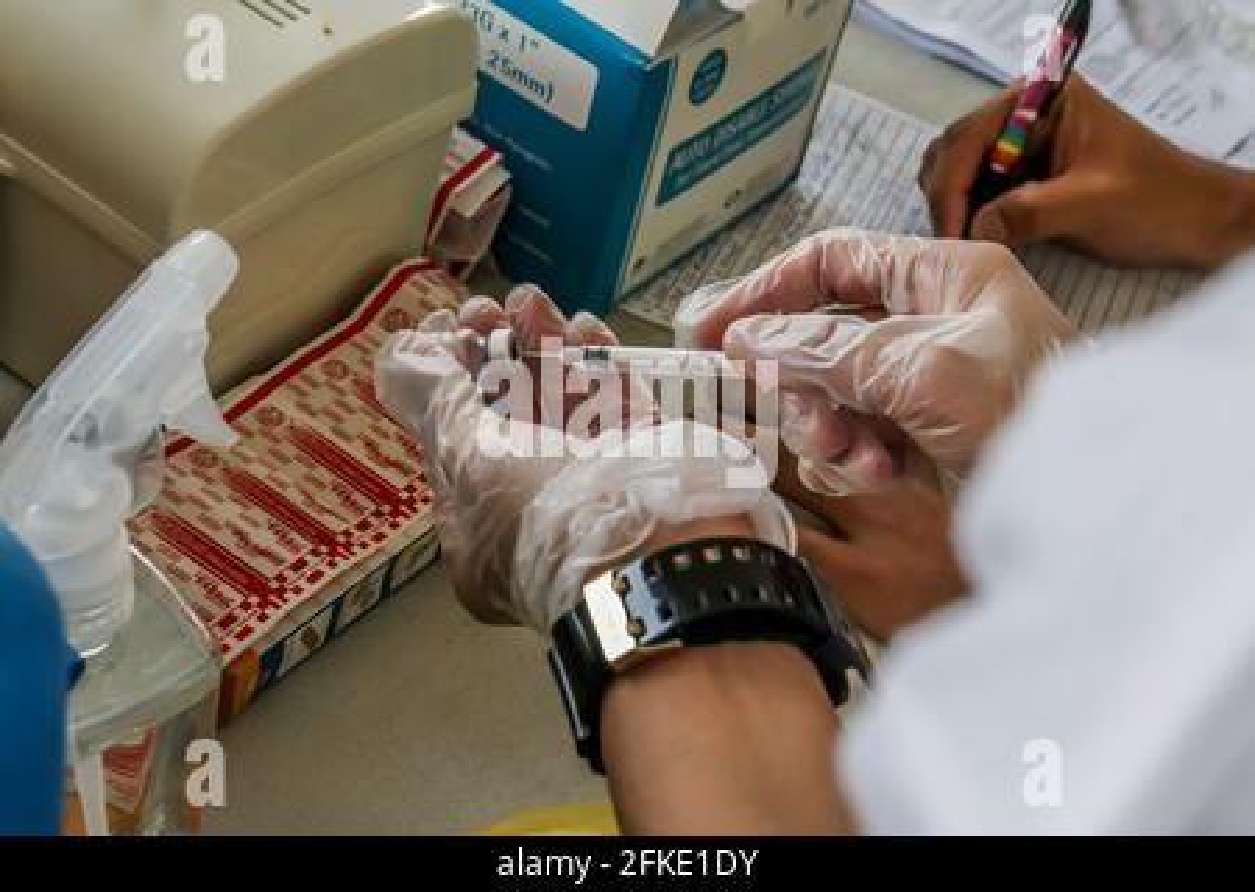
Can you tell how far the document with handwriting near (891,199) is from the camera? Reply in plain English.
The document with handwriting near (891,199) lies at roughly 0.953 meters from the camera.
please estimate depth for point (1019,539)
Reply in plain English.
Point (1019,539) lies at roughly 0.470 meters from the camera.
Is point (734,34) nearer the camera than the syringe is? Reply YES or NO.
NO
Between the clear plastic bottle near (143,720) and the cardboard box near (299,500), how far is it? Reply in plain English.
The distance separating the cardboard box near (299,500) and the clear plastic bottle near (143,720) is roughly 0.115 meters.
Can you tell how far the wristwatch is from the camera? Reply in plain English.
The z-distance from the camera to the wristwatch is 0.592 meters.
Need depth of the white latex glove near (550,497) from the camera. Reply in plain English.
The camera depth at the white latex glove near (550,497) is 0.629 meters.
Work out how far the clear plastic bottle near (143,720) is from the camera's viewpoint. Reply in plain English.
The range from the camera to the clear plastic bottle near (143,720) is 0.664 meters.
